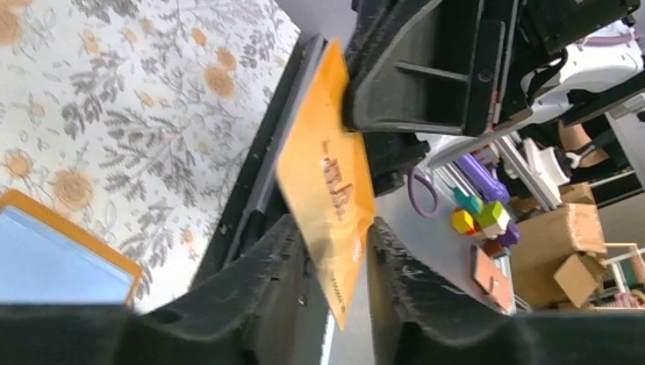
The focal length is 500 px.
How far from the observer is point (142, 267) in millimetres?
366

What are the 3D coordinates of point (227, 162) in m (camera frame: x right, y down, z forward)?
(-0.094, -0.021, 0.496)

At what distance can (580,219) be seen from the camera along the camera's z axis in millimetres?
3103

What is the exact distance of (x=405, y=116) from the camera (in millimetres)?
188

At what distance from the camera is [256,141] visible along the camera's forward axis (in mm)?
546

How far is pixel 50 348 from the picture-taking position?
33mm

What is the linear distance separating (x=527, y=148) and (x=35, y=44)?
4.386 ft

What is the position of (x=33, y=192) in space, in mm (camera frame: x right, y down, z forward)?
(-194, 6, 340)

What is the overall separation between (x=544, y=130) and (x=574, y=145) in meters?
0.124

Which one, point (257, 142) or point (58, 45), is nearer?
point (58, 45)

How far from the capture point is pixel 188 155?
460 millimetres

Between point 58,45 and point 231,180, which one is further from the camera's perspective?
point 231,180

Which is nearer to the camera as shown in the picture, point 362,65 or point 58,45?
point 362,65

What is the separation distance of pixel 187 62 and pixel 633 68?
438mm

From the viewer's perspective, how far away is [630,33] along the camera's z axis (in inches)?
18.09

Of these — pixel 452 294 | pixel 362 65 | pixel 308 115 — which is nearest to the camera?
pixel 452 294

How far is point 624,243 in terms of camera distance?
13.278 ft

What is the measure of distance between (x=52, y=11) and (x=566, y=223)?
10.451 ft

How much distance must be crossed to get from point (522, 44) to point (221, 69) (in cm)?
34.1

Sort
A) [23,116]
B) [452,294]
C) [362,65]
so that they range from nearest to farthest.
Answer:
[452,294], [362,65], [23,116]

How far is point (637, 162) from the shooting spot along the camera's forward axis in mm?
1022

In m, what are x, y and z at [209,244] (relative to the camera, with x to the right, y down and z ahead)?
(-0.098, 0.054, 0.441)

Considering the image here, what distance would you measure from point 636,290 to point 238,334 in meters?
4.565
